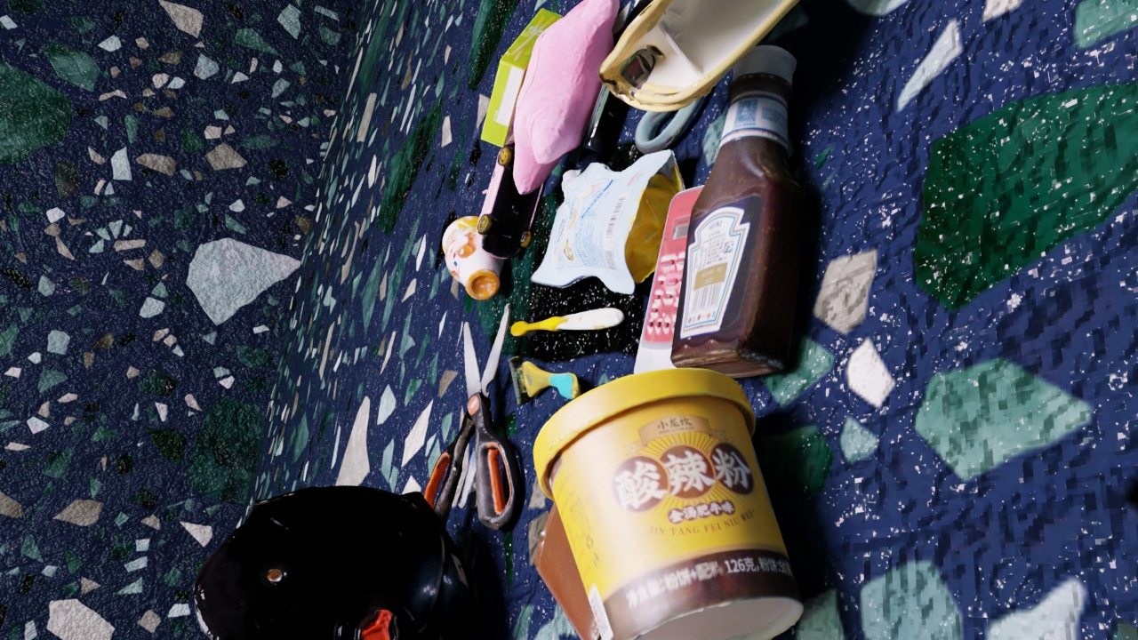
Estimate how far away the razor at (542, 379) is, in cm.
66.4
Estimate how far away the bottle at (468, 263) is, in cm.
86.5
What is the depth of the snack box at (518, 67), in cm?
82.2
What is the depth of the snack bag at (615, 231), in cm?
65.0
